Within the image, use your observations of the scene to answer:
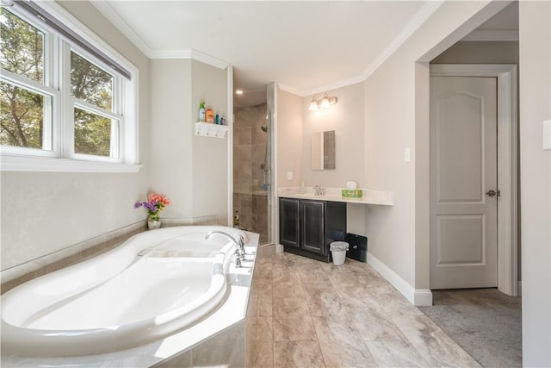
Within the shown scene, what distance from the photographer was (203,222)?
2.66 meters

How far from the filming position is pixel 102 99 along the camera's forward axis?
2.02 m

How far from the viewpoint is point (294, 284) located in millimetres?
2393

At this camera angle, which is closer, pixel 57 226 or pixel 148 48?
pixel 57 226

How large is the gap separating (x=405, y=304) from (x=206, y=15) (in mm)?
2914

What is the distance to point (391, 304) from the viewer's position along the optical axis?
2.02 meters

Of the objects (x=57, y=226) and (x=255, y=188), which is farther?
(x=255, y=188)

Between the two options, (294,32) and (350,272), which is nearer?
(294,32)

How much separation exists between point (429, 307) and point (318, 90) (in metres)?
2.95

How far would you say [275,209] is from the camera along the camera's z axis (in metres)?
3.37

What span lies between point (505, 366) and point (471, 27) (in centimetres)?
209

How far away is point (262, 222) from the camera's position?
156 inches

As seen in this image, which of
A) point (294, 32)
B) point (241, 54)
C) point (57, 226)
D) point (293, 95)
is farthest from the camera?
point (293, 95)

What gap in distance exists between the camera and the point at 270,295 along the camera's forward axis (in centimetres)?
218

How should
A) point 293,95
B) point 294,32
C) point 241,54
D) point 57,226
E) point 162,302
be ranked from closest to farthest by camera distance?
point 57,226, point 162,302, point 294,32, point 241,54, point 293,95

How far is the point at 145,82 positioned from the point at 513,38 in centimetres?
351

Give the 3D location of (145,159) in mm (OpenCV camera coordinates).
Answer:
(-1345, -250, 2469)

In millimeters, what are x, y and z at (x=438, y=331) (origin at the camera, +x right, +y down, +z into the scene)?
(1141, 1029, 1663)

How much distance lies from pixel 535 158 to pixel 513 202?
5.03 feet

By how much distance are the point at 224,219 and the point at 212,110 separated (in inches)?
49.8

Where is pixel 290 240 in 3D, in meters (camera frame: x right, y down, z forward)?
(0.21, 0.78, 3.31)

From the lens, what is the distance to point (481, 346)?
1515 millimetres

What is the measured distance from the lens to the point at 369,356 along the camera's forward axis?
4.67 ft
